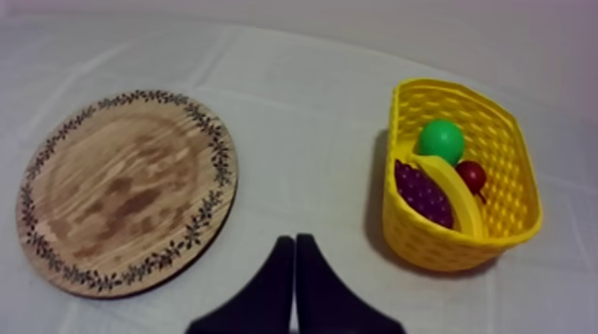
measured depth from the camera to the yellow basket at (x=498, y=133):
404 mm
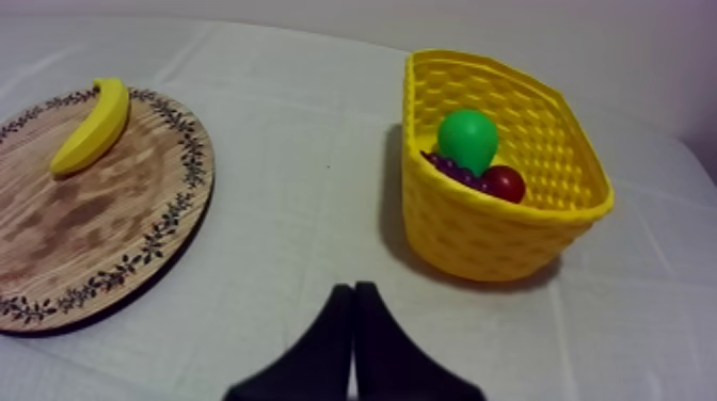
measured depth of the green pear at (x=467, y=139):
391 mm
